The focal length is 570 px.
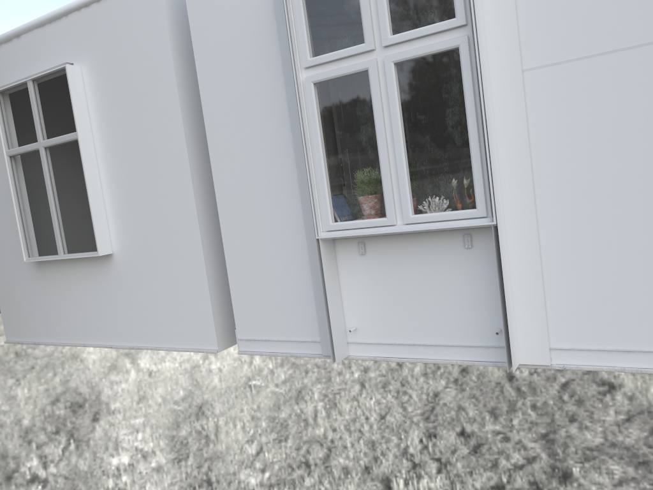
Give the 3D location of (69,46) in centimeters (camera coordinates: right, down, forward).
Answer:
(-207, -158, 456)

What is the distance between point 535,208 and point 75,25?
378 cm

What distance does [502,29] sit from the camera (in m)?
2.87

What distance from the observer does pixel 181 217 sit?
422 cm

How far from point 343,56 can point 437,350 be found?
5.87ft

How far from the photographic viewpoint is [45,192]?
6.16 metres

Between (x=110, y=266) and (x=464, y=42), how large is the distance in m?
3.35

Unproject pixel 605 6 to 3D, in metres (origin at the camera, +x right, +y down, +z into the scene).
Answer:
(1.31, -1.11, 2.65)

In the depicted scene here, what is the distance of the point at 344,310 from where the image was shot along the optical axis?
143 inches

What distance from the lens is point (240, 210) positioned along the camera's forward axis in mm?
3934

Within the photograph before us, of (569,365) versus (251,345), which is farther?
(251,345)

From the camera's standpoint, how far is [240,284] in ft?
13.2

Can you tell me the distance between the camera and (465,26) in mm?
2872

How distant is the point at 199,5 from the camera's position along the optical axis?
3841mm

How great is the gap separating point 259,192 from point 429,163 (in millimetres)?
1261

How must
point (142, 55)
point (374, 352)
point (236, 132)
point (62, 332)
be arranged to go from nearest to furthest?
point (374, 352)
point (236, 132)
point (142, 55)
point (62, 332)

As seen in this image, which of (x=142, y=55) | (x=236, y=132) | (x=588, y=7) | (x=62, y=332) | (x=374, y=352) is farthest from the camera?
(x=62, y=332)

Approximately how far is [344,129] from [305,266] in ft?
3.12

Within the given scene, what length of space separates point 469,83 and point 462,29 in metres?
0.28

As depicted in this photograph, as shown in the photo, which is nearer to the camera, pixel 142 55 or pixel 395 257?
pixel 395 257

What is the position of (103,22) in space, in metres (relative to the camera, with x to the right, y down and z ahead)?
(-1.70, -1.69, 4.32)

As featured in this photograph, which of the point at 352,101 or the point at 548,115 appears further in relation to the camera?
the point at 352,101

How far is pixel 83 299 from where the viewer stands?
4.97m
